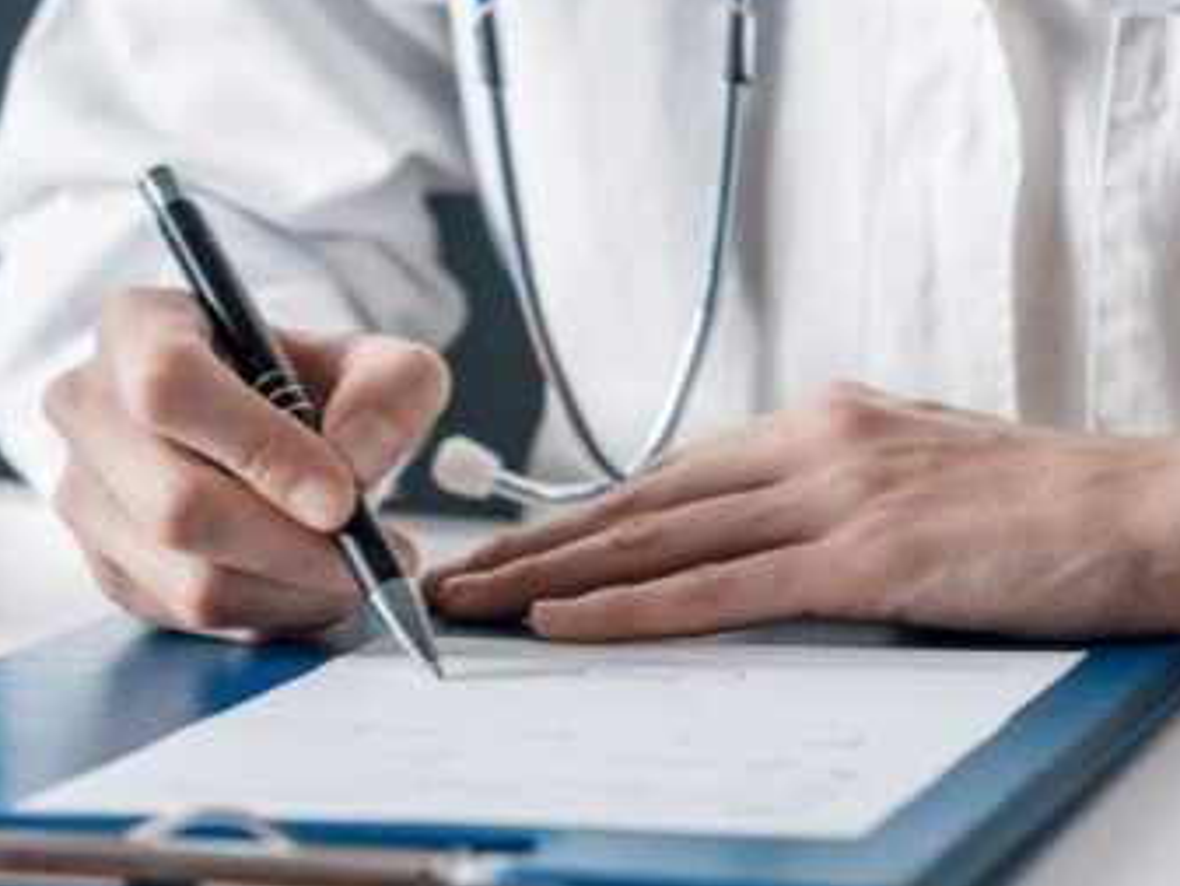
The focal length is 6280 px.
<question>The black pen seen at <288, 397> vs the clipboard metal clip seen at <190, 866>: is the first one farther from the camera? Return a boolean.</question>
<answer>True</answer>
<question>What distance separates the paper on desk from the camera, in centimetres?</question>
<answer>The camera is 128 cm from the paper on desk.</answer>
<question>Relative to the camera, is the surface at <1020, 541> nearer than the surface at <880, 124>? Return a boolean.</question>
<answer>True</answer>
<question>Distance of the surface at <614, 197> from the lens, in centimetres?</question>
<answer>Roughly 177 cm from the viewpoint.</answer>
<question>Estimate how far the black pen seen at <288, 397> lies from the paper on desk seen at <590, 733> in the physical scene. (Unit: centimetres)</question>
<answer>About 20 cm.</answer>
